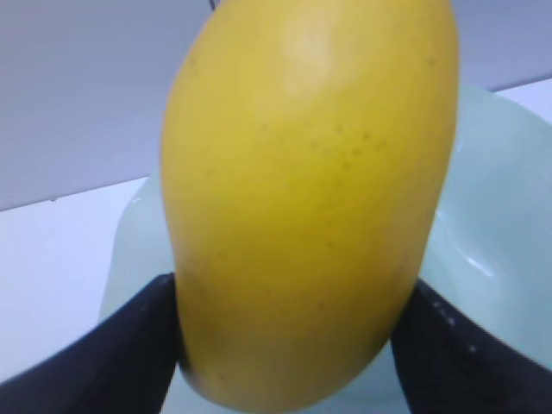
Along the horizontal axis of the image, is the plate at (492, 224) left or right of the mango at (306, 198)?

right

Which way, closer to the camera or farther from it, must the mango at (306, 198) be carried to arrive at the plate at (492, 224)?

farther

